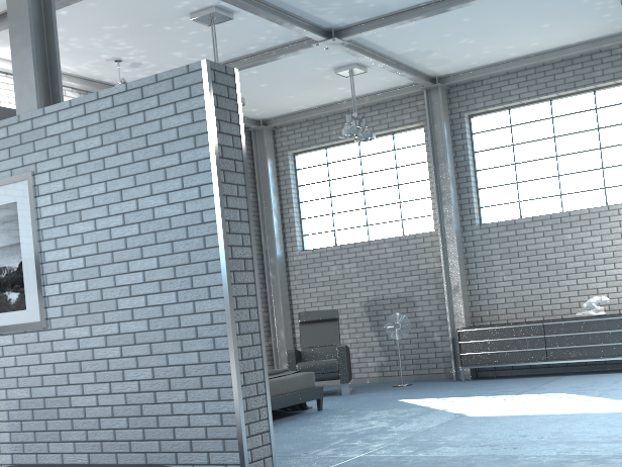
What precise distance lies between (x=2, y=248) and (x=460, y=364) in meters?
6.94

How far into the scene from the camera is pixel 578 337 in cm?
1067

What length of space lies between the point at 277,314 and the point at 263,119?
2.90 metres

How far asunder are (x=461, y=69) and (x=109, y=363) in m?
7.64

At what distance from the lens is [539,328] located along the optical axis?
10909mm

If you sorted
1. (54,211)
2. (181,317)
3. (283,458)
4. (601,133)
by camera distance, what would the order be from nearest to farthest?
(181,317)
(54,211)
(283,458)
(601,133)

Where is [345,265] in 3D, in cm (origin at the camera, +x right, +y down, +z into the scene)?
(50, 46, 1292)

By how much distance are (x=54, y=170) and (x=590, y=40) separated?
7524 mm

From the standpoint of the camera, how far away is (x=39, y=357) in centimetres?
574

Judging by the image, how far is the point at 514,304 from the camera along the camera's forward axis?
38.1ft

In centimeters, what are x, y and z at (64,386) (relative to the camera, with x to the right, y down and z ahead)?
(-157, 97, 562)

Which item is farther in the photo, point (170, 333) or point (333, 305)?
point (333, 305)

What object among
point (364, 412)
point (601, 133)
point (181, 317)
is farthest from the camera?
point (601, 133)

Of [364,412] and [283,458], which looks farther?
[364,412]

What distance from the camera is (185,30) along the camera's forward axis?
30.1ft

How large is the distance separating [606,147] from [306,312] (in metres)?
4.35

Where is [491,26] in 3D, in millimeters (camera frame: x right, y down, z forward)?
(1991, -2273, 10088)

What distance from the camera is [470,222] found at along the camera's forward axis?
39.3 feet

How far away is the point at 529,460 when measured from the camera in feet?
17.7

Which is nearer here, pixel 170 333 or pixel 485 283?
pixel 170 333

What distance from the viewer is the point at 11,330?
19.2 feet

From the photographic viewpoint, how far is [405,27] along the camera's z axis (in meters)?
9.81

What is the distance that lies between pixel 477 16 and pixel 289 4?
7.18 feet
